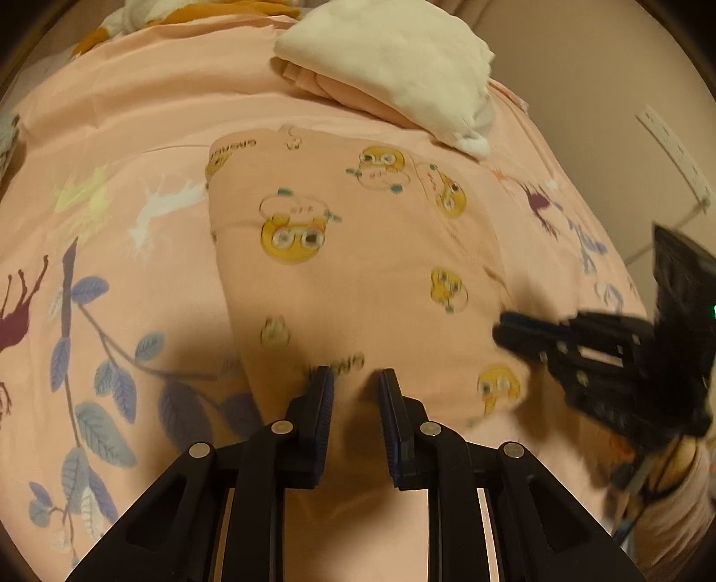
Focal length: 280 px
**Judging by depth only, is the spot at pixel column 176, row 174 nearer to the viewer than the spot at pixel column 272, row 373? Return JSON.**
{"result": false}

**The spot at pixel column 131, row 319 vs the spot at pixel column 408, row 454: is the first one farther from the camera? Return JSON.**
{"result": true}

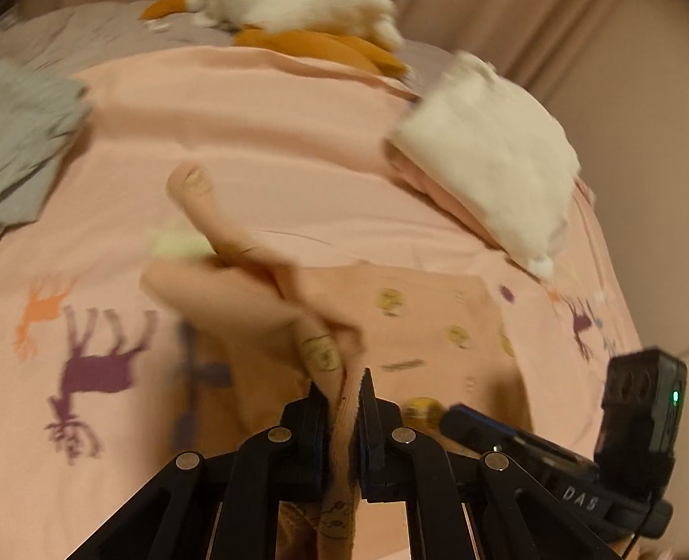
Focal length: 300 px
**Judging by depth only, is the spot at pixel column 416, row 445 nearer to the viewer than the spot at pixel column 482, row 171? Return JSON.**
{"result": true}

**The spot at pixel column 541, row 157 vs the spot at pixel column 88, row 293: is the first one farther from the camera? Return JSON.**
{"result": true}

